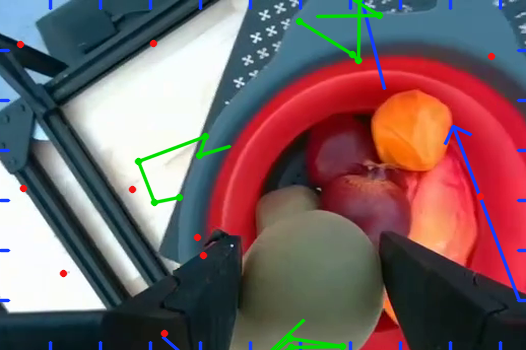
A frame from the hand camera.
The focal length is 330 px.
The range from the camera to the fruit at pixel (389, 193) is 15.8 cm.
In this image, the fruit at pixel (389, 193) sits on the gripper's right.
